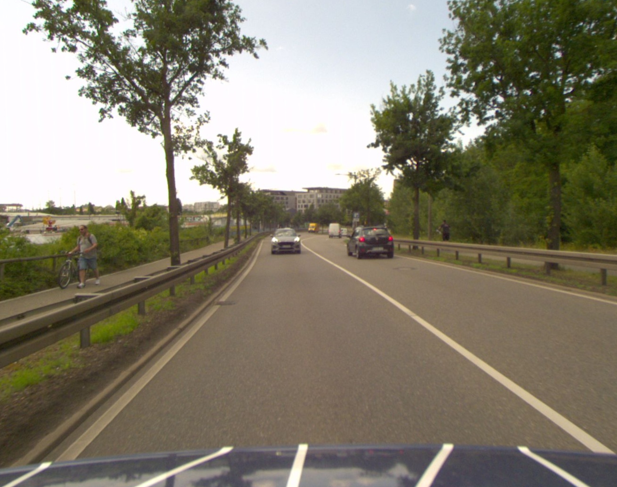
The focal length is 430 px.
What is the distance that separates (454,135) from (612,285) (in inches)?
629

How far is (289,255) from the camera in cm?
2516

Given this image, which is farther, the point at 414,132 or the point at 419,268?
the point at 414,132

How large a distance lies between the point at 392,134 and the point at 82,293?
18.7 metres

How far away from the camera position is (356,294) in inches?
409

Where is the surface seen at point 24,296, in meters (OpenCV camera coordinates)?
(-6.56, 1.21, 9.85)

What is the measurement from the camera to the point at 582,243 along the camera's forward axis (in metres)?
23.5

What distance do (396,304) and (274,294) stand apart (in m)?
3.35

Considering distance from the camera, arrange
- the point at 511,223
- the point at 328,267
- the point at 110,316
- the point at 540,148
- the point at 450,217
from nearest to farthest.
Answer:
the point at 110,316 → the point at 540,148 → the point at 328,267 → the point at 511,223 → the point at 450,217

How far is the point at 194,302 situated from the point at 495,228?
23270 mm

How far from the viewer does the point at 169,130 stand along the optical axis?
38.6ft

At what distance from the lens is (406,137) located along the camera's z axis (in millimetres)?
23258

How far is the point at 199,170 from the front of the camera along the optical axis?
23128 millimetres

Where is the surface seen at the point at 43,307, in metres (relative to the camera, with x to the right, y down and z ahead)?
(-5.59, 1.35, 9.00)

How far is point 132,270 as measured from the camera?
16641 mm

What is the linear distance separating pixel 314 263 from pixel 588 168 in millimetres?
14912

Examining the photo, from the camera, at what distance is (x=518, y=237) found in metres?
26.1

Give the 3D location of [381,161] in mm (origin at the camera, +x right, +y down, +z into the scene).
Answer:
(3966, -4511, 23289)

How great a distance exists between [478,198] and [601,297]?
68.0ft

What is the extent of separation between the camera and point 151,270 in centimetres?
1676

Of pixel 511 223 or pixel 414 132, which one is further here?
pixel 511 223

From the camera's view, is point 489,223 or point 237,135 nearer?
point 237,135

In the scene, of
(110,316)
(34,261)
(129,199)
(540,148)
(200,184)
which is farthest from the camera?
(129,199)
